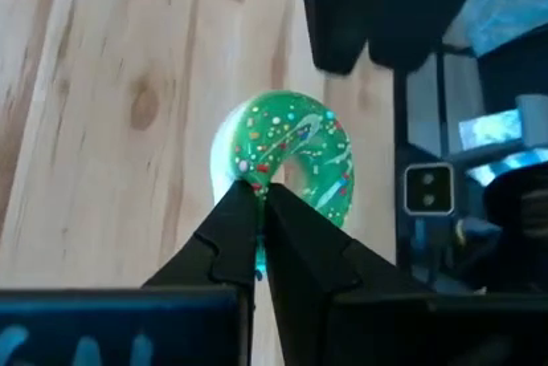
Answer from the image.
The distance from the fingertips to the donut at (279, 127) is 2.3 centimetres.
